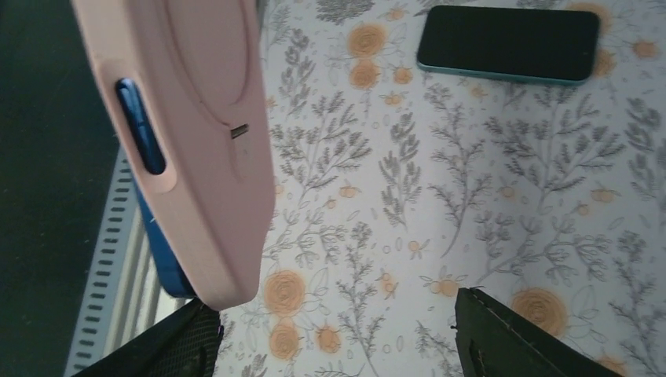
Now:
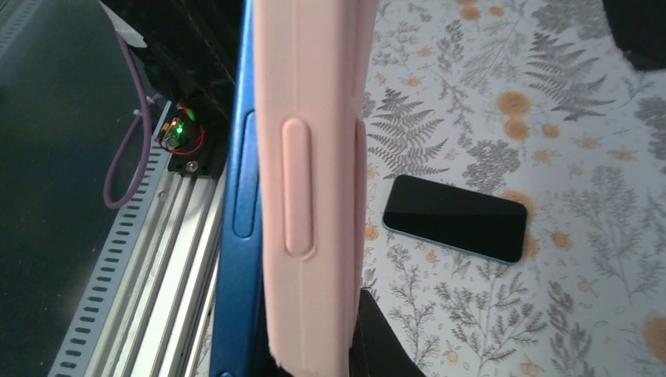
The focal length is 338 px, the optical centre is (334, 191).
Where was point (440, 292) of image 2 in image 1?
[490, 128]
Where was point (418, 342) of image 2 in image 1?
[467, 182]
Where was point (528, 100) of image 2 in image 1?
out of view
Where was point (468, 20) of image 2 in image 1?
out of view
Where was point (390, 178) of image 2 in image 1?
[423, 14]
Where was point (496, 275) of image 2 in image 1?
[559, 100]
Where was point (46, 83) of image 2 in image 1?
out of view
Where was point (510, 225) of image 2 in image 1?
[579, 35]
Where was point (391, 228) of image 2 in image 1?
[430, 65]
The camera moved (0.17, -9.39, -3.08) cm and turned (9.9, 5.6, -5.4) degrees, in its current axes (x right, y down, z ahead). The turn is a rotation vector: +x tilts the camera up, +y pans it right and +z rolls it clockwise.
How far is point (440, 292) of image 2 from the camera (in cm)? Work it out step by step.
Same point in image 1: (490, 128)
Lens distortion: small
With the camera's turn undone = (490, 128) rotated by (-9.9, -5.6, 5.4) degrees = (452, 201)
Parallax in y = 201 - 292 = -91 px
Pixels from centre = 201 - 191 = 10 px
Depth = (focal length * move down - pixels from centre * move ahead) / parallax = (338 * (-9.39) - 10 * (-3.08)) / (-91) = (-3173.82 - (-30.8)) / (-91) = -3143.02 / (-91) = 34.5 cm
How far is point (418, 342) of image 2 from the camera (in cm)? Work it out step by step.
Same point in image 1: (467, 182)
Lens distortion: small
With the camera's turn undone = (467, 182) rotated by (-9.9, -5.6, 5.4) degrees = (429, 251)
Parallax in y = 251 - 342 = -91 px
Pixels from centre = 251 - 191 = 60 px
Depth = (focal length * move down - pixels from centre * move ahead) / parallax = (338 * (-9.39) - 60 * (-3.08)) / (-91) = (-3173.82 - (-184.8)) / (-91) = -2989.02 / (-91) = 32.8 cm
